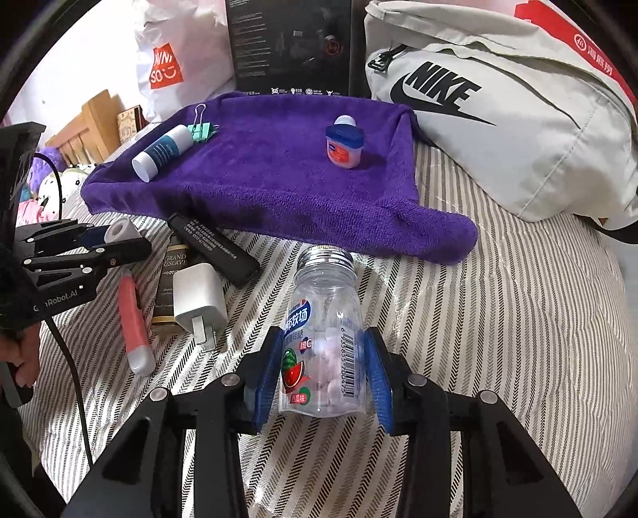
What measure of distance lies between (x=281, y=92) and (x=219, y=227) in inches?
12.36

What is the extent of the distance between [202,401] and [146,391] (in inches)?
3.34

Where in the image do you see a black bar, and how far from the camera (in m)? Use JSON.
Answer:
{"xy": [213, 248], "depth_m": 0.143}

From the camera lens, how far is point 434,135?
218 millimetres

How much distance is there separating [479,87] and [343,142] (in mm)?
146

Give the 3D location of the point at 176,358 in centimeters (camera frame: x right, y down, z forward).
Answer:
(-8.6, 5.1, 11.7)

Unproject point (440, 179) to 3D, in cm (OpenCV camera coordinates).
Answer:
(11.2, -8.8, 20.7)

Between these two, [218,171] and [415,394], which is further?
[218,171]

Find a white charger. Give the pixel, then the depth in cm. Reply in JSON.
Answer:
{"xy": [199, 299], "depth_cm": 11.0}

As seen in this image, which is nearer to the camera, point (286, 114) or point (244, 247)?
point (244, 247)

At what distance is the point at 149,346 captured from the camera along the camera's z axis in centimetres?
11.4

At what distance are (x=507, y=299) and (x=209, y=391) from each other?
17.8 cm

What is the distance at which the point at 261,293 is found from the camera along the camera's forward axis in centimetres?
14.2

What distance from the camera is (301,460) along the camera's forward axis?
90 millimetres

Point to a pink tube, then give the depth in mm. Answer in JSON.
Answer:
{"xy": [133, 323], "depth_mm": 116}

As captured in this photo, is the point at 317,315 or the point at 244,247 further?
the point at 244,247

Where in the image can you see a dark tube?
[172,279]

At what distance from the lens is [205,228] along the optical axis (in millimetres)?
150

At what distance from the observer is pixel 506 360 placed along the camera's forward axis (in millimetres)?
112

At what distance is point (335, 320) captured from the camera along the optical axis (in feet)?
0.315

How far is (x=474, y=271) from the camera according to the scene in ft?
0.485

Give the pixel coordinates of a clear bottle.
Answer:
(325, 339)
